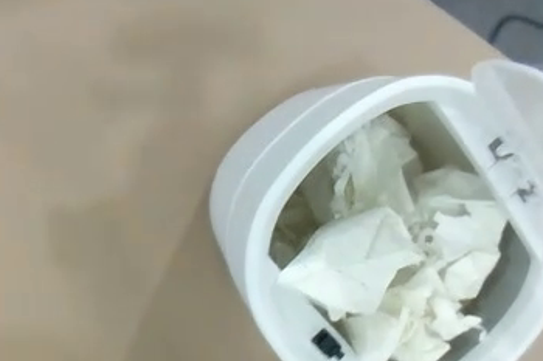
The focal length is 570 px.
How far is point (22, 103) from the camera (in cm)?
28.9
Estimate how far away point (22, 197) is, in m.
0.303
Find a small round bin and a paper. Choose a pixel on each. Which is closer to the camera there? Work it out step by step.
Small round bin: pixel (269, 292), depth: about 20.2 cm
Paper: pixel (401, 261), depth: about 22.4 cm
Compare the depths: 20.2 < 22.4
Closer: small round bin
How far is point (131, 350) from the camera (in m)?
0.337
